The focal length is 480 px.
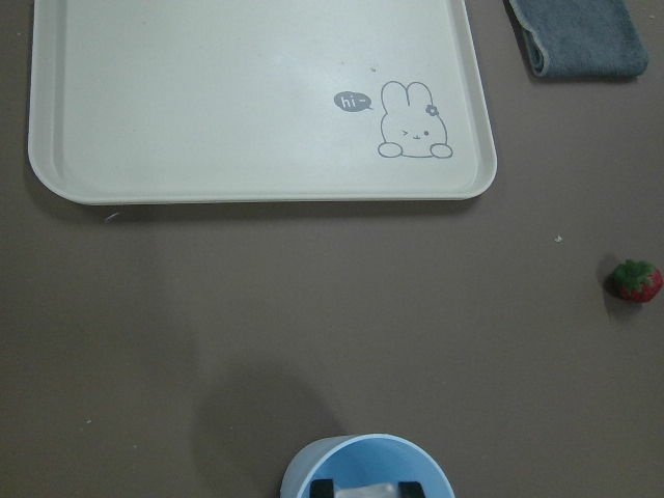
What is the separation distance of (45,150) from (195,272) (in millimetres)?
112

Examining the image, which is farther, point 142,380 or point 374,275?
point 374,275

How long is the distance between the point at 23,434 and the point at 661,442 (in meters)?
0.411

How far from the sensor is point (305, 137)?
332 millimetres

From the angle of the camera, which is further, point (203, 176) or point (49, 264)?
point (203, 176)

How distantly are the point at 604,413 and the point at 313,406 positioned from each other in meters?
0.211

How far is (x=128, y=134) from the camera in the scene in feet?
0.983

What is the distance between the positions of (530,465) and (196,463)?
0.694 feet

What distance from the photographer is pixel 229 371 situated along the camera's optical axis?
0.281m

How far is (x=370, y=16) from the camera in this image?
37.4 centimetres

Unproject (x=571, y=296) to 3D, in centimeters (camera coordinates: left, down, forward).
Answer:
(-17.7, 3.3, 35.8)

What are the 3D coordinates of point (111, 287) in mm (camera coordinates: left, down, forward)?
(126, 21, 275)

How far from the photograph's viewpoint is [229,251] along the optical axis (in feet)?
0.981

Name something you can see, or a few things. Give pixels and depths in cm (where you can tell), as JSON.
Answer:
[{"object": "clear ice cube", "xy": [368, 490]}, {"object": "cup", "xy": [310, 468], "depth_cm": 20.5}]

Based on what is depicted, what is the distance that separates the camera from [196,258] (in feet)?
0.959

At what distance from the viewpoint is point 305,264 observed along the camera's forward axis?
12.20 inches

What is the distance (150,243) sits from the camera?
0.288 meters

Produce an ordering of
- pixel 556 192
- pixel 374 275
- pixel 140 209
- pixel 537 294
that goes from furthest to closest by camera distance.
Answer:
pixel 556 192
pixel 537 294
pixel 374 275
pixel 140 209
